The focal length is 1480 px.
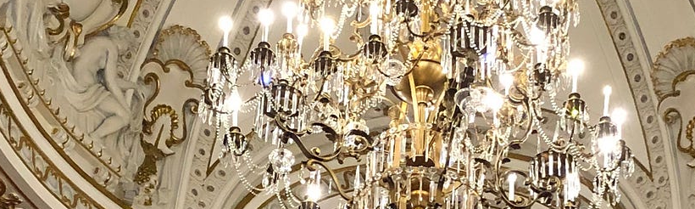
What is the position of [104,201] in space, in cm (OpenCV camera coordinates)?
(-160, 64, 986)

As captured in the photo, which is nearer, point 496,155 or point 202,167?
point 496,155

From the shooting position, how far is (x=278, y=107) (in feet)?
24.1

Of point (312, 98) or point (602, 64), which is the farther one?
point (602, 64)

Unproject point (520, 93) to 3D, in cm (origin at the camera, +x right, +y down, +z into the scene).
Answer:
(93, -6, 792)

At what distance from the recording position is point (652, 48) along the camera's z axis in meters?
10.5

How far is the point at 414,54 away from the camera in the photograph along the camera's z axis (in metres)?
8.18

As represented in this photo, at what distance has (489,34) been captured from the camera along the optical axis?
7.51 meters

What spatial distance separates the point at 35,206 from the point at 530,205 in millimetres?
3274

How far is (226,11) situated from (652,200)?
3331 millimetres

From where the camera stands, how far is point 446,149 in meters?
7.64

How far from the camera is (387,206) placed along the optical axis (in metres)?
7.63

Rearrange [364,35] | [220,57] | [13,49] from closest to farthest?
[220,57], [13,49], [364,35]

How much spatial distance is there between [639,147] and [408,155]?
3.32 m

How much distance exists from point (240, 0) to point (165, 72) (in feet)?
2.45

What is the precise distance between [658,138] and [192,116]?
3341mm

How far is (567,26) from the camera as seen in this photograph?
26.6ft

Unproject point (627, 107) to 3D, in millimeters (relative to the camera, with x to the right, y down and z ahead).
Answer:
(2039, 22, 10699)

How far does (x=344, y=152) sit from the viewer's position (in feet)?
26.0

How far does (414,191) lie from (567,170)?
906 mm

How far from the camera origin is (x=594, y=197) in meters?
8.16

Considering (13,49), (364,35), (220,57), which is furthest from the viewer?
(364,35)

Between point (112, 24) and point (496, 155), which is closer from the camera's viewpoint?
point (496, 155)
